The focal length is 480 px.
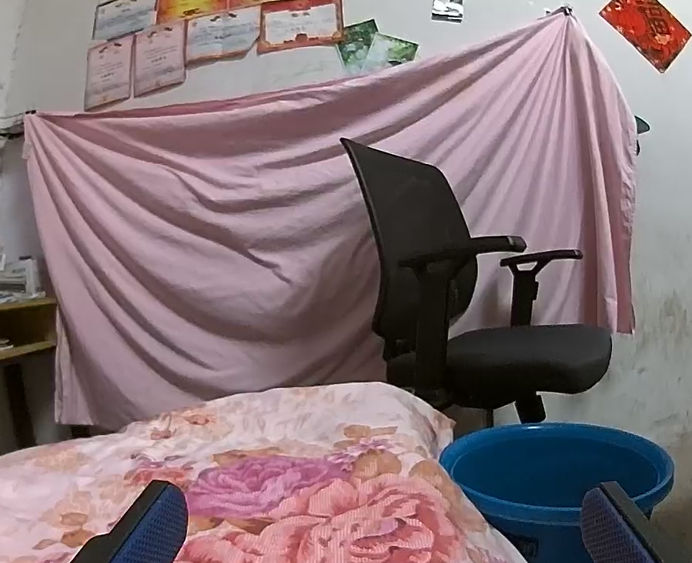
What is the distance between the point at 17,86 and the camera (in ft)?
4.80

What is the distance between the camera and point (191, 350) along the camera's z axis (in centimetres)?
133.4

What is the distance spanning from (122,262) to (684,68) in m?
2.11

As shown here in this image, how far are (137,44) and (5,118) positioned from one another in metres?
0.58

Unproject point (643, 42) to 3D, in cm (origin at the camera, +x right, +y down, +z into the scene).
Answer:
(107.4, -94.7, 135.6)

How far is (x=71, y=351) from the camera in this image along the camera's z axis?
132.5cm

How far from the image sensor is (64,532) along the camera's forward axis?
28.0cm

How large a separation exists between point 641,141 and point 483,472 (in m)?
1.39

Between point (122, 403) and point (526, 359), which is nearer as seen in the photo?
point (526, 359)

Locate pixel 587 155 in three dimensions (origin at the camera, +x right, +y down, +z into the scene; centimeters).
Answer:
(72.9, -40.9, 128.8)

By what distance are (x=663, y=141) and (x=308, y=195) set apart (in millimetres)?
1244

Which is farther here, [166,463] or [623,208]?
[623,208]

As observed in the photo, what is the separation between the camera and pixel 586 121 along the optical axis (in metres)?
1.28

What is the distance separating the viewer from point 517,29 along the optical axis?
1343 mm

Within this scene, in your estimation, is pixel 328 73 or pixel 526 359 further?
pixel 328 73

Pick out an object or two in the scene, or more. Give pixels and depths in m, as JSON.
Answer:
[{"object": "blue bucket", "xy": [559, 472], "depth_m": 0.549}]

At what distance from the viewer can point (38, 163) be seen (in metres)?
1.33

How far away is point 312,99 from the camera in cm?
131.5
